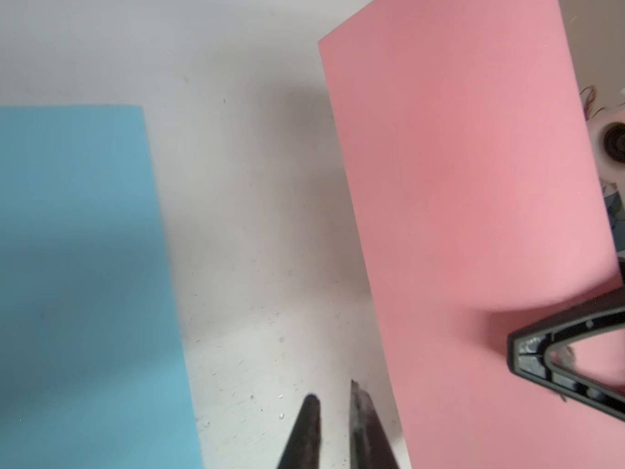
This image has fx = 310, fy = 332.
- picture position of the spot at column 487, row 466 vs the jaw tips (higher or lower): Lower
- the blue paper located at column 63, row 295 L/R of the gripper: Left
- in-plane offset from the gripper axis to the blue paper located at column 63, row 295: Left by 16.9cm, down by 3.3cm
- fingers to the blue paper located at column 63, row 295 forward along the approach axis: 9.2cm
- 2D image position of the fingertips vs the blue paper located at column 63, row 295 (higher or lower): Lower
